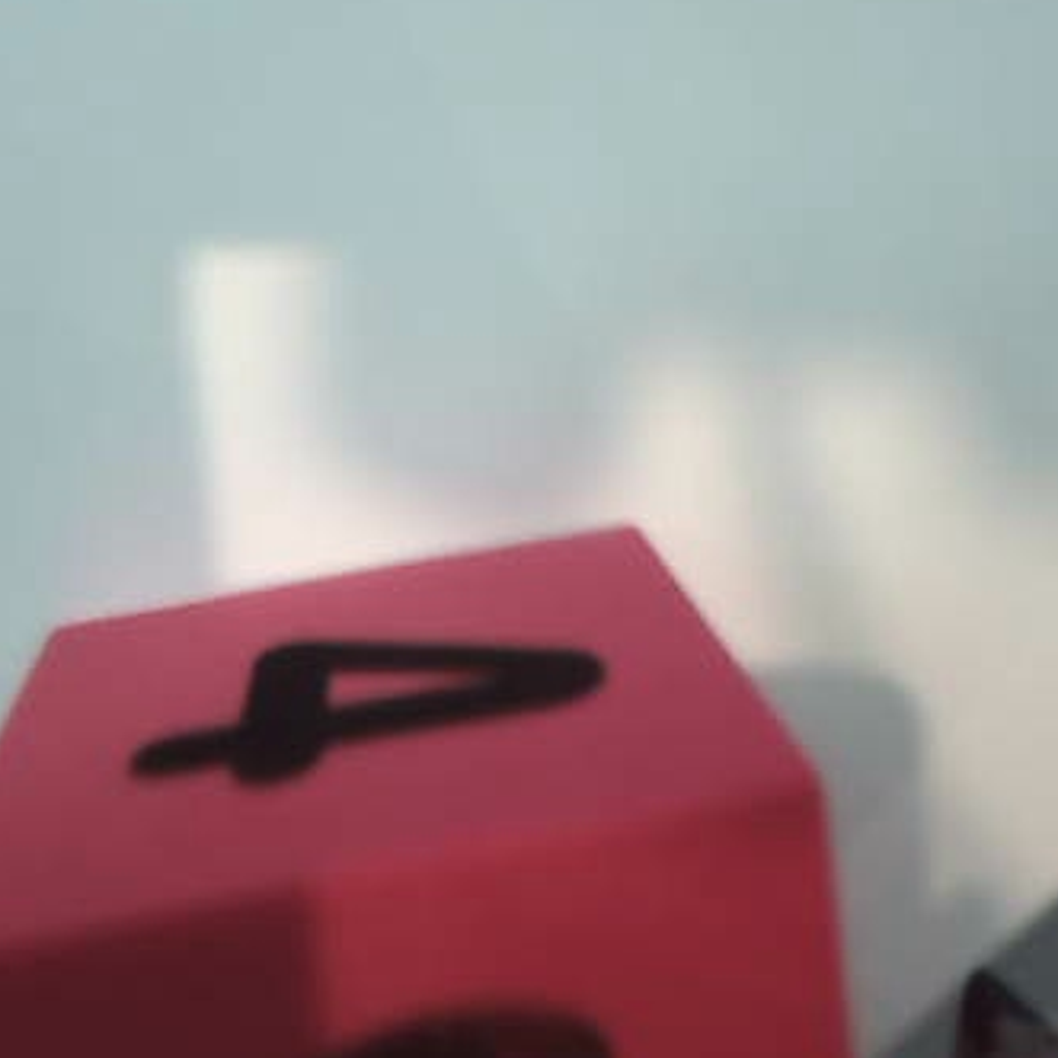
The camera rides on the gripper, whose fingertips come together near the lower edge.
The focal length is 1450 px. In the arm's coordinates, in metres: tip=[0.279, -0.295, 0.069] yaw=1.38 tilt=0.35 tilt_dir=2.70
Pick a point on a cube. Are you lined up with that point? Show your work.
Cube: at (385, 899)
Where the gripper would land: (380, 1022)
Gap right in the image ≈ 0.000 m
Gap up in the image ≈ 0.016 m
Image right, in the arm's axes = (cos(yaw), sin(yaw)) = (cos(1.38), sin(1.38)) = (0.190, 0.982)
Image up, in the arm's axes = (-sin(yaw), cos(yaw)) = (-0.982, 0.190)
Move = gap right × image right + gap up × image up = 0.000 × (0.190, 0.982) + 0.016 × (-0.982, 0.190) = (-0.016, 0.003) m
Goal = tip + move = (0.279, -0.295) + (-0.016, 0.003) = (0.263, -0.292) m
Distance to move = √((-0.016)² + 0.003²) = 0.016 m
Lined up (within 0.02 m)? 0.016 < 0.02, so yes
